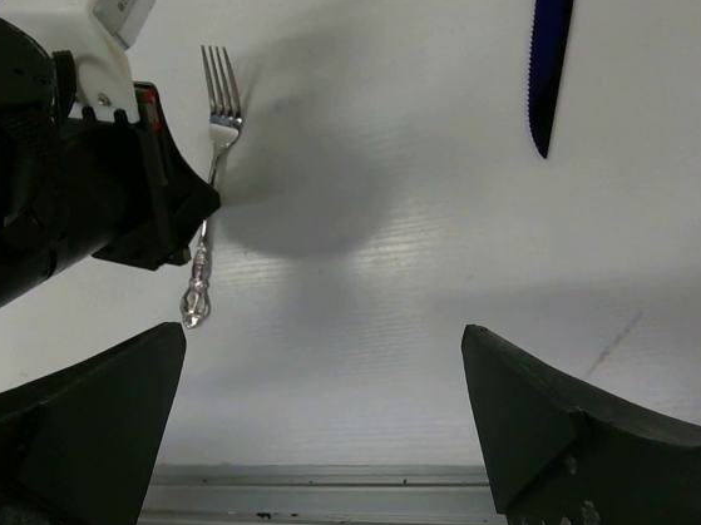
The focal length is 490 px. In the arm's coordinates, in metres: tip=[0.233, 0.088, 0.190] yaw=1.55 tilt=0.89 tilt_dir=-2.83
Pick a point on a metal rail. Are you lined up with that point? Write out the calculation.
Metal rail: pixel (329, 484)
Where the gripper would land, going straight down: (436, 293)
Offset right in the picture ≈ -0.077 m
Offset up in the picture ≈ -0.142 m
Picture right, in the arm's axes = (cos(yaw), sin(yaw)) = (cos(1.55), sin(1.55)) = (0.021, 1.000)
Picture up, in the arm's axes = (-sin(yaw), cos(yaw)) = (-1.000, 0.021)
Move = offset right * picture right + offset up * picture up = -0.077 * (0.021, 1.000) + (-0.142) * (-1.000, 0.021) = (0.140, -0.080) m
Goal = tip + move = (0.233, 0.088) + (0.140, -0.080) = (0.373, 0.008) m
Distance to move = sqrt(0.140^2 + (-0.080)^2) = 0.161 m
Lined up (within 0.02 m)? 0.161 >= 0.02, so no
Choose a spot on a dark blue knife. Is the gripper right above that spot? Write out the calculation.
Dark blue knife: pixel (551, 53)
Where the gripper would land, going straight down: (436, 293)
Offset right in the picture ≈ 0.064 m
Offset up in the picture ≈ 0.140 m
Picture right, in the arm's axes = (cos(yaw), sin(yaw)) = (cos(1.55), sin(1.55)) = (0.021, 1.000)
Picture up, in the arm's axes = (-sin(yaw), cos(yaw)) = (-1.000, 0.021)
Move = offset right * picture right + offset up * picture up = 0.064 * (0.021, 1.000) + 0.140 * (-1.000, 0.021) = (-0.139, 0.067) m
Goal = tip + move = (0.233, 0.088) + (-0.139, 0.067) = (0.094, 0.155) m
Distance to move = sqrt((-0.139)^2 + 0.067^2) = 0.154 m
Lined up (within 0.02 m)? 0.154 >= 0.02, so no
